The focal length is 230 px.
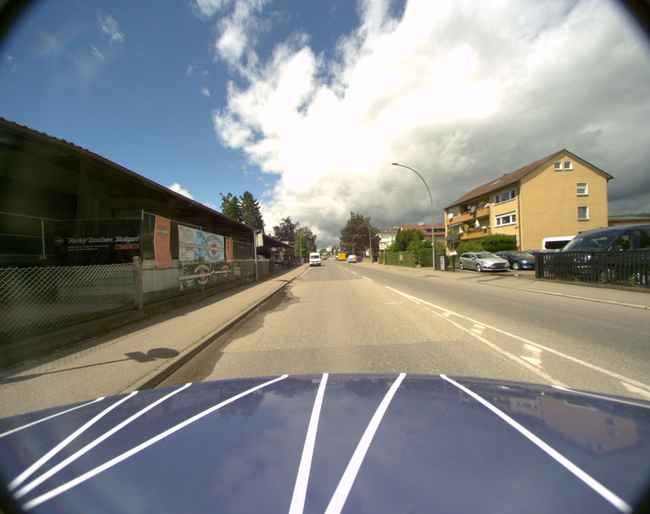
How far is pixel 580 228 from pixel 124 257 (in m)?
39.0

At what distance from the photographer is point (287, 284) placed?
14.6m

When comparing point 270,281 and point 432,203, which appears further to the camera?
point 432,203

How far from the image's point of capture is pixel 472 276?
49.4 ft

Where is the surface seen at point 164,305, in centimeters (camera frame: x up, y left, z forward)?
(-145, 513, 722)

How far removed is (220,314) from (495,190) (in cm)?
3429

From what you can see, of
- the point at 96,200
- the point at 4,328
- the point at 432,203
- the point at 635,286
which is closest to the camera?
the point at 4,328

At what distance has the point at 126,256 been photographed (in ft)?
22.2

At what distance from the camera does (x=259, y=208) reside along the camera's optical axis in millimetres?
70196

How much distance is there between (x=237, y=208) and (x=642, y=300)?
231 feet

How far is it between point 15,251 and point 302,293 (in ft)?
32.3

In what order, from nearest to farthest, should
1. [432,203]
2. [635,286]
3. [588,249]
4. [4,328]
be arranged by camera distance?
[4,328]
[635,286]
[588,249]
[432,203]

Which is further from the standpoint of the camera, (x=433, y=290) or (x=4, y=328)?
(x=433, y=290)

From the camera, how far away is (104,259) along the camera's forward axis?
676 cm

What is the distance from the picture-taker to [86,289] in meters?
6.81

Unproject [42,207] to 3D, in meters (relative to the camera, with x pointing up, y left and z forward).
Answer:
(1.85, 10.15, 8.15)

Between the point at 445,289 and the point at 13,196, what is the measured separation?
16.5m

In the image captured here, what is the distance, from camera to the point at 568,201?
2519cm

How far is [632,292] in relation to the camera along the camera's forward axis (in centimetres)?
767

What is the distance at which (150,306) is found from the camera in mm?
7075

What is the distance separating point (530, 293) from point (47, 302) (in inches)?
702

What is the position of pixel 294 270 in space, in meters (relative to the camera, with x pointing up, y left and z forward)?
(-1.41, 4.18, 29.61)
